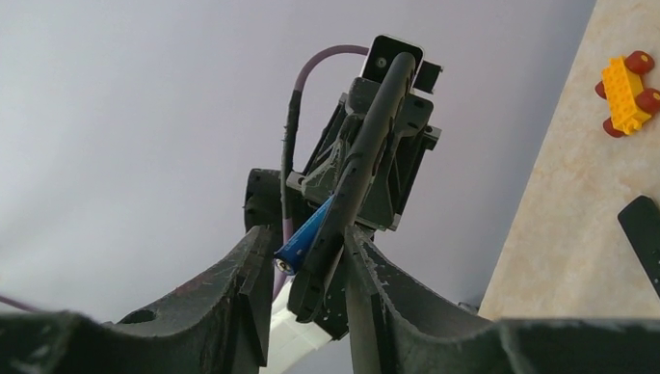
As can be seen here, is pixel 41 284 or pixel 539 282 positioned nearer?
pixel 539 282

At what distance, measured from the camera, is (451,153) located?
725mm

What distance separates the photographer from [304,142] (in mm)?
708

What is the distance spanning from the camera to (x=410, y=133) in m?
0.263

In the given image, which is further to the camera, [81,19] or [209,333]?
[81,19]

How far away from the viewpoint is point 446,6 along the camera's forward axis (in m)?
0.686

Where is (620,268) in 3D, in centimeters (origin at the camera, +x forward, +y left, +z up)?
(45.8, -31.4, -8.8)

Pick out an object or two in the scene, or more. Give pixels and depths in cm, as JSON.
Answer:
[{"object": "yellow toy", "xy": [627, 94], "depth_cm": 47.9}]

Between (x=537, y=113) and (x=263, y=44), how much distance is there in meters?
0.480

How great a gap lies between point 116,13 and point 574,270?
77.1 cm

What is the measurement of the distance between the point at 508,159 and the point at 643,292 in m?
0.344

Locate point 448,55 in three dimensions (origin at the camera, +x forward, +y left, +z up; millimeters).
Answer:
(698, -198, 221)

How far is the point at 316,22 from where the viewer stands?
679 mm

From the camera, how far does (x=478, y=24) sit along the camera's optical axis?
27.29 inches

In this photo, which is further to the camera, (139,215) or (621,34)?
(139,215)

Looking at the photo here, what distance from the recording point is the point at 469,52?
69.9 centimetres

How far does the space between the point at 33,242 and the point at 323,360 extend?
0.556 m

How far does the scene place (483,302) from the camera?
70.1cm
